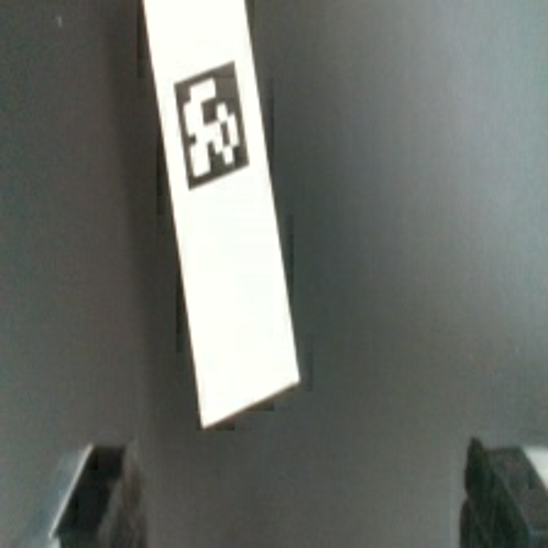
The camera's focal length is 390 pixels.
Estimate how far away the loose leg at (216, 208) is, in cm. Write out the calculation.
True size ≈ 3.1 cm
Opposite edges: (174, 214), (273, 200)
Size in pixels = √((273 − 174)² + (214 − 200)²) = 100 px
Distance from the camera = focal length × true size / size in pixels = 390 × 3.1 / 100 = 12.1 cm
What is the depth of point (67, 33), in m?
0.15
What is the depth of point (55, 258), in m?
0.15
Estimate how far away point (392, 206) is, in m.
0.15
